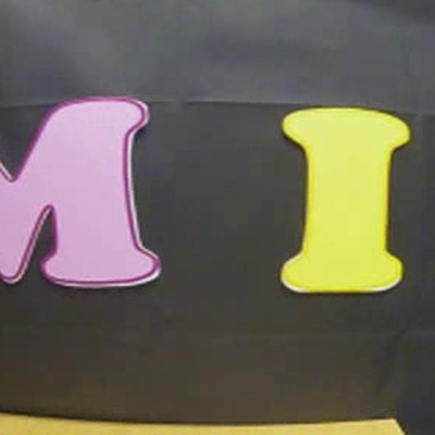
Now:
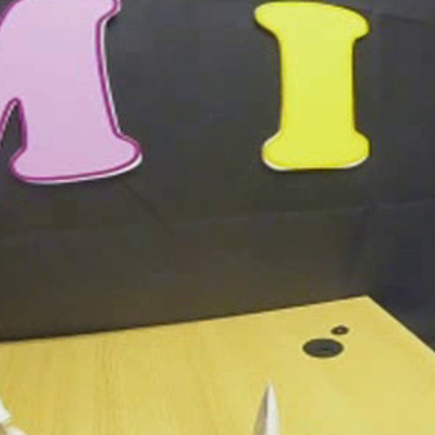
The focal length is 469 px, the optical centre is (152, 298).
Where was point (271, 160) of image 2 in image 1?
[291, 282]
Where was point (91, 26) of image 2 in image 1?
[120, 139]
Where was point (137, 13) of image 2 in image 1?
[165, 124]
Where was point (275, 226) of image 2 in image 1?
[295, 348]
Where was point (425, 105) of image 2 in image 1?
out of view
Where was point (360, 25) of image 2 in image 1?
[400, 131]
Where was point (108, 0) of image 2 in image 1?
[137, 111]
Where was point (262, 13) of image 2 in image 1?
[290, 122]
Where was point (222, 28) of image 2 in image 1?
[249, 139]
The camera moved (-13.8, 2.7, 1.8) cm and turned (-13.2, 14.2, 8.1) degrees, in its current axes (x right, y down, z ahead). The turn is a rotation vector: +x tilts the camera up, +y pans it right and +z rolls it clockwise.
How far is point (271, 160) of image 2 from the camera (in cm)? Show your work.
In image 1: (291, 282)
Lens distortion: too large to triangulate
Depth by eye ≈ 58.4 cm
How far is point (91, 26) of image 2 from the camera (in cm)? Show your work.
In image 1: (120, 139)
Lens distortion: too large to triangulate
Depth by eye ≈ 44.5 cm
